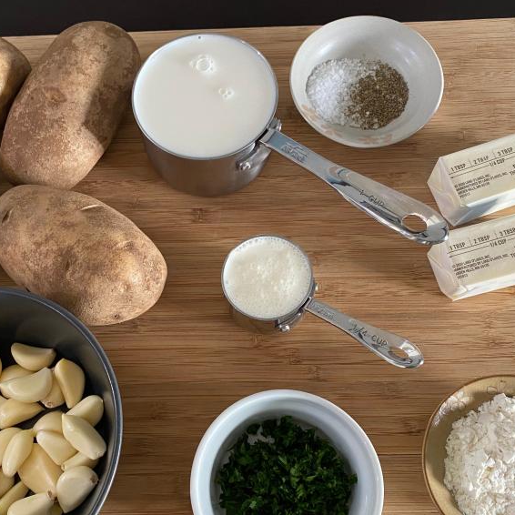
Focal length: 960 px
<question>Need depth of the small half-cup measuring cup near (326, 313) from the camera. Measure in centimetres. Digits only.</question>
<answer>51.3</answer>
<question>So how far away from us is the stainless steel measuring cup near (307, 158) in this picture? Measure in centimetres. Digits only.</question>
<answer>53.3</answer>
<question>What is the Euclidean distance between the small half-cup measuring cup near (326, 313) and point (227, 119)? Measure in centimetres. Digits only.</question>
<answer>12.2</answer>
